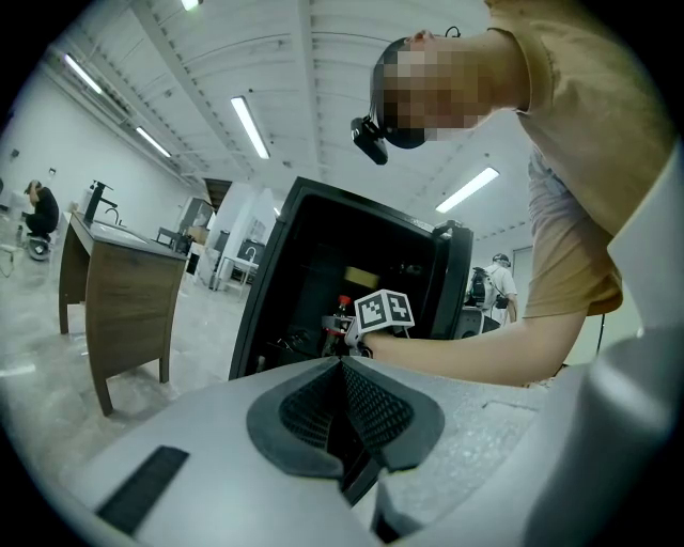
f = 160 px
Along the camera's viewing axis, pixel x=478, y=233 is 3.03 metres out.
From pixel x=283, y=138 to pixel x=479, y=246 it is 4.76 metres.
Along the camera's viewing axis, pixel x=484, y=204 is 2.18 metres out.
Of the two, pixel x=479, y=246 and pixel x=409, y=169, the one nearest the camera is pixel x=409, y=169.
In the comparison between pixel x=283, y=138 and pixel x=310, y=308, the closer to the camera is pixel x=310, y=308.
From the viewpoint of this photo, pixel x=302, y=312 is 0.60 metres away.
